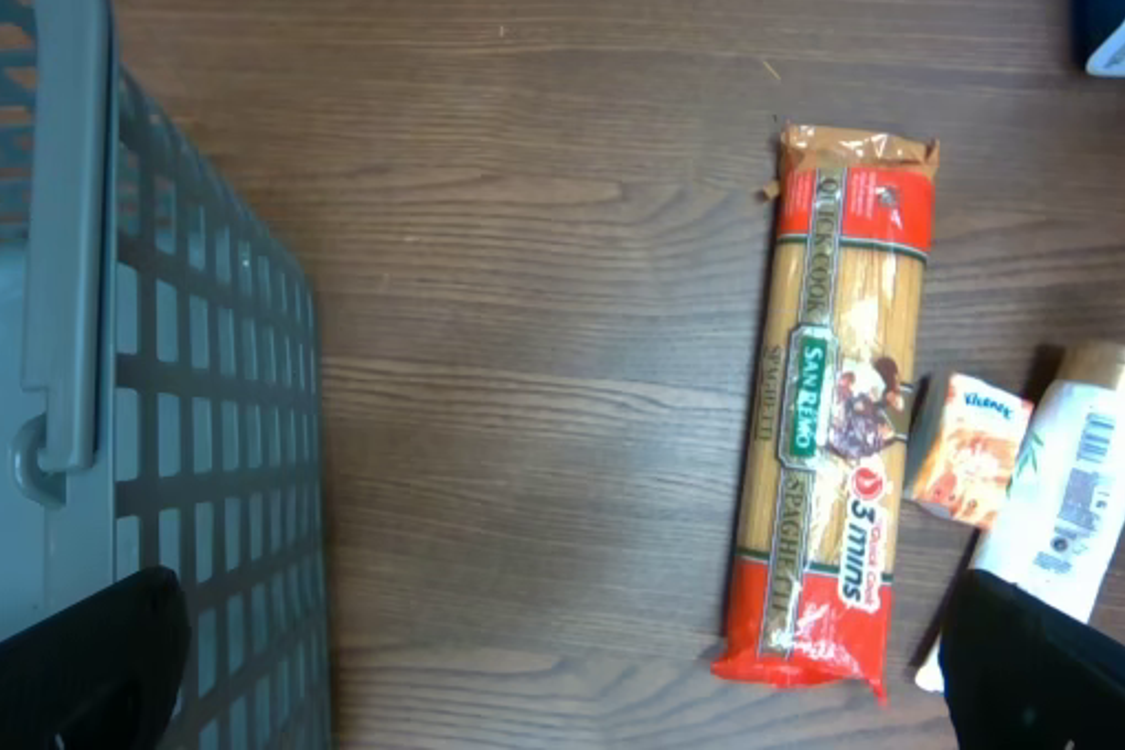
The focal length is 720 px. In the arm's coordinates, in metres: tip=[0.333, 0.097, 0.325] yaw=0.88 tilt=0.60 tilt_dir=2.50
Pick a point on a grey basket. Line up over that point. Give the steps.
Grey basket: at (82, 393)
Going straight down, the gripper lands at: (570, 490)
Error right in the picture: about -0.105 m
Error up in the picture: about 0.033 m
Picture right, in the arm's axes = (cos(yaw), sin(yaw)) = (cos(0.88), sin(0.88)) = (0.637, 0.771)
Picture up, in the arm's axes = (-sin(yaw), cos(yaw)) = (-0.771, 0.637)
Move = error right * picture right + error up * picture up = -0.105 * (0.637, 0.771) + 0.033 * (-0.771, 0.637) = (-0.092, -0.060) m
Target = tip + move = (0.333, 0.097) + (-0.092, -0.060) = (0.241, 0.037) m
Length of the move = sqrt((-0.092)^2 + (-0.060)^2) = 0.110 m
Lined up before moving (within 0.02 m)? 0.110 >= 0.02, so no
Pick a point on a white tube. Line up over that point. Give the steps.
White tube: at (1048, 543)
Going straight down, the gripper lands at: (570, 490)
Error right in the picture: about 0.254 m
Error up in the picture: about -0.023 m
Picture right, in the arm's axes = (cos(yaw), sin(yaw)) = (cos(0.88), sin(0.88)) = (0.637, 0.771)
Picture up, in the arm's axes = (-sin(yaw), cos(yaw)) = (-0.771, 0.637)
Move = error right * picture right + error up * picture up = 0.254 * (0.637, 0.771) + (-0.023) * (-0.771, 0.637) = (0.180, 0.181) m
Target = tip + move = (0.333, 0.097) + (0.180, 0.181) = (0.513, 0.278) m
Length of the move = sqrt(0.180^2 + 0.181^2) = 0.255 m
Lined up before moving (within 0.02 m)? 0.255 >= 0.02, so no
